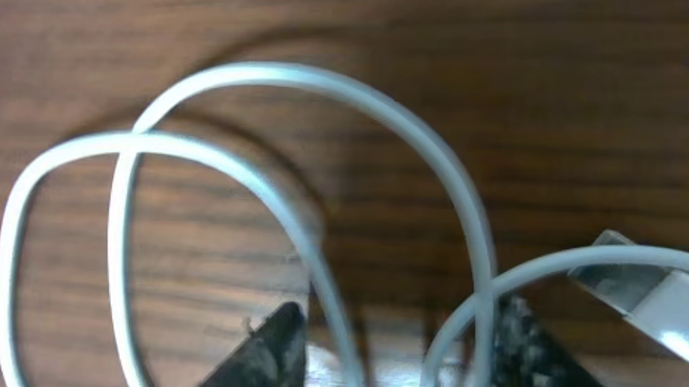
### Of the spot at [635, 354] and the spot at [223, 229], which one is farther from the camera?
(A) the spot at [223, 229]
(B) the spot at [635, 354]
A

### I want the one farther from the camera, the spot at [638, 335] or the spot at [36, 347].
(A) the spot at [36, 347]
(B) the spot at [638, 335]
A

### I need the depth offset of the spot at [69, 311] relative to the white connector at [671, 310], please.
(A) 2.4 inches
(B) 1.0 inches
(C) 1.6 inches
C

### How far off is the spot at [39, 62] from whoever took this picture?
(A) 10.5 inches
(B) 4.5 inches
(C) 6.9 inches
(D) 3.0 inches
B

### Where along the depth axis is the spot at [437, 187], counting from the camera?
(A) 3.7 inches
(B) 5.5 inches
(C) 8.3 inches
A

